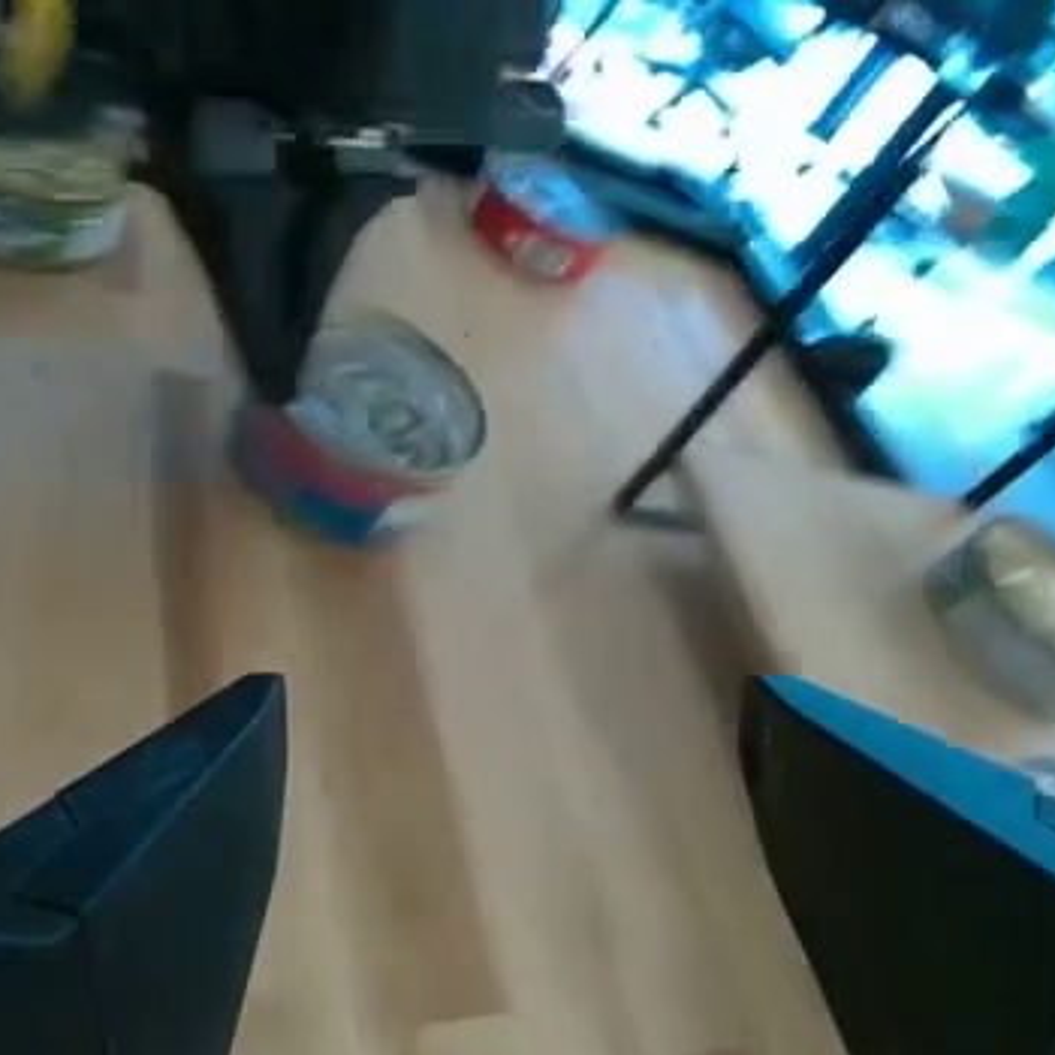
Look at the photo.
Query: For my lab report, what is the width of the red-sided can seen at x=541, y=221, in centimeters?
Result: Somewhere near 7.7 cm.
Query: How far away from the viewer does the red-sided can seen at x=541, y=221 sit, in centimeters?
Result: Maybe 51.6 cm.
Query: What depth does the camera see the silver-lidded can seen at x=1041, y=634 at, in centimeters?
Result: It's roughly 38.1 cm from the lens.
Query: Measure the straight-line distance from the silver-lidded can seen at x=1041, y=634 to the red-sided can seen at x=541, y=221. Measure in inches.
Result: Looks like 12.0 in.
